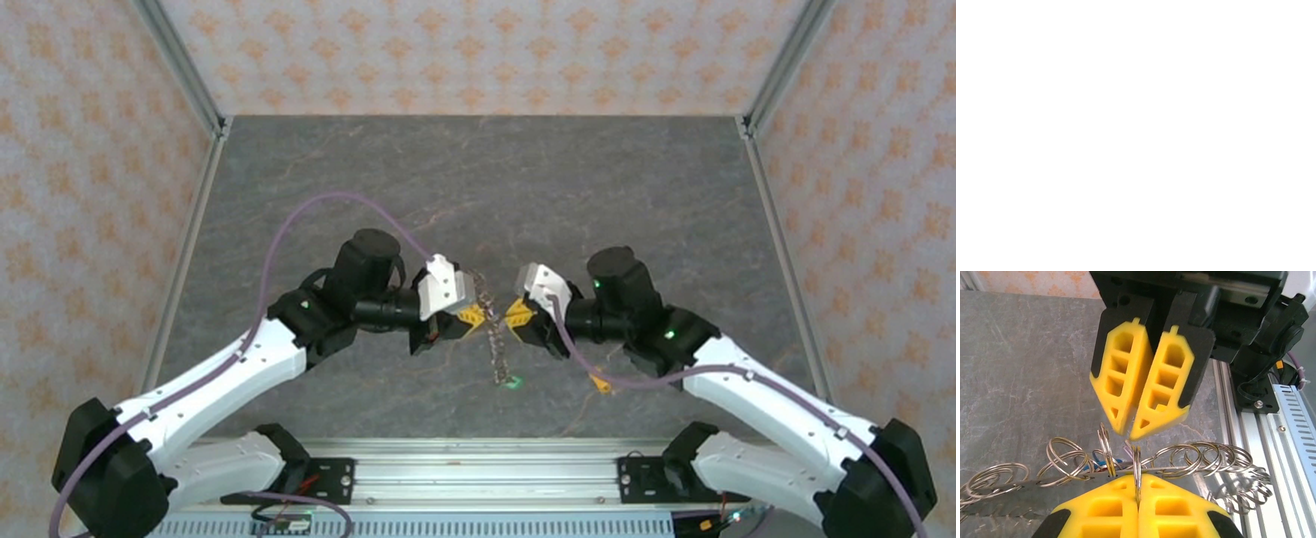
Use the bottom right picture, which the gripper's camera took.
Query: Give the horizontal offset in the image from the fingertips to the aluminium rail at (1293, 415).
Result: right 26.1 centimeters
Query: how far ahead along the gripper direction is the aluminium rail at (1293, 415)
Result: 25.4 centimeters
